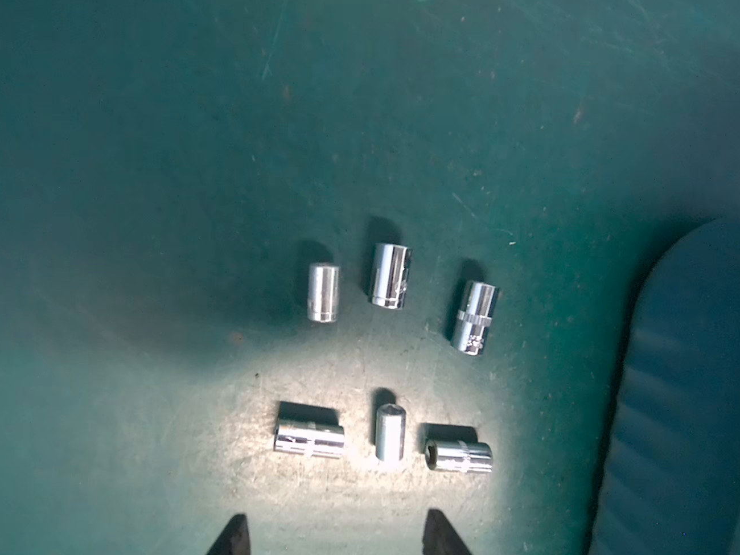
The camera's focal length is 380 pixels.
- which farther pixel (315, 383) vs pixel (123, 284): pixel (315, 383)
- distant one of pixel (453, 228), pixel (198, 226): pixel (453, 228)
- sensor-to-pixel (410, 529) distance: 167 mm
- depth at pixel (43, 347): 118 mm
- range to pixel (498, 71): 139 mm
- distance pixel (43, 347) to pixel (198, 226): 64 mm
